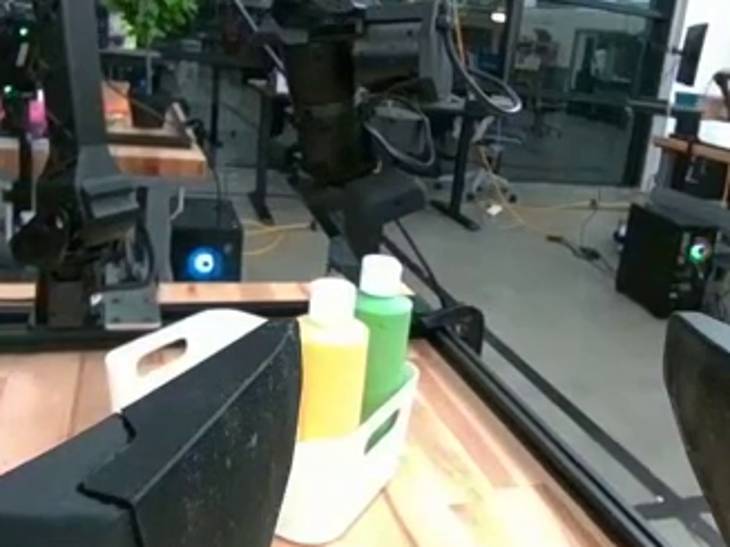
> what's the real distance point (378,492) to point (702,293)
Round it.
337 cm
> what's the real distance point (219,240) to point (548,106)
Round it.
376 cm
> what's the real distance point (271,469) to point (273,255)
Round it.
349 cm
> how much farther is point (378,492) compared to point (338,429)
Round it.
8 cm
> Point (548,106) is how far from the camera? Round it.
547 cm
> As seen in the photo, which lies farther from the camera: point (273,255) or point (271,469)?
point (273,255)
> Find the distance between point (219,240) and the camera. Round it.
243 cm
